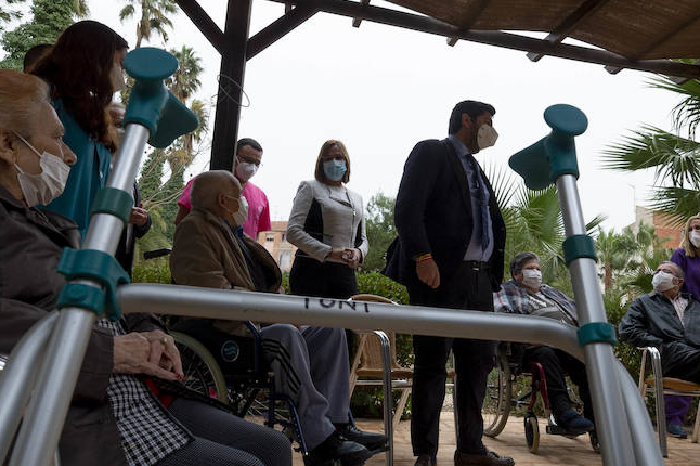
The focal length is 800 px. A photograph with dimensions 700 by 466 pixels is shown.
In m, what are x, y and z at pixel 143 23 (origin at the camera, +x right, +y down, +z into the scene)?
(-6.63, -6.81, 26.29)

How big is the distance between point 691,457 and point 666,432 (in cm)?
59

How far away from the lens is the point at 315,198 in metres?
4.50

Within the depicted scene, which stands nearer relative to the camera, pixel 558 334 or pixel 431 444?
pixel 558 334

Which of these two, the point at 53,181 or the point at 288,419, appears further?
the point at 288,419

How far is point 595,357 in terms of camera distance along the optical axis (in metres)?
1.00

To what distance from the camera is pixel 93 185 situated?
2232mm

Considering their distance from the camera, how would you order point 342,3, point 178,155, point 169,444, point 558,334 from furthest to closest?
point 178,155, point 342,3, point 169,444, point 558,334

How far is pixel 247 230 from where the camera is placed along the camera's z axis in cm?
481

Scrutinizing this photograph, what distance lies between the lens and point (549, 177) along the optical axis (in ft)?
3.91

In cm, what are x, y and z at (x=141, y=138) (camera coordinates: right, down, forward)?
(-27, -13, 107)

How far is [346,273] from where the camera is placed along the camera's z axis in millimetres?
4425

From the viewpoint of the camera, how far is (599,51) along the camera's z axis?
5.16 meters

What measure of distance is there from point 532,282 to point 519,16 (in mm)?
1924

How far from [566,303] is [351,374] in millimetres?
2452

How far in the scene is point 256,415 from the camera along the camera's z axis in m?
4.56

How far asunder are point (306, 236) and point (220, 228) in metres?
0.85

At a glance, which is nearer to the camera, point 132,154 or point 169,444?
point 132,154

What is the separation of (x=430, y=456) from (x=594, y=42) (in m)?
2.88

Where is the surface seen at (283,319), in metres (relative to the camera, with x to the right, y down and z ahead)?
(-0.08, 0.10, 0.95)

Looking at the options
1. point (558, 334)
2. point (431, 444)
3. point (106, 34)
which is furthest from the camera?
point (431, 444)

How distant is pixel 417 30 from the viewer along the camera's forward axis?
494 centimetres

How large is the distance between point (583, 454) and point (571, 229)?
4254mm
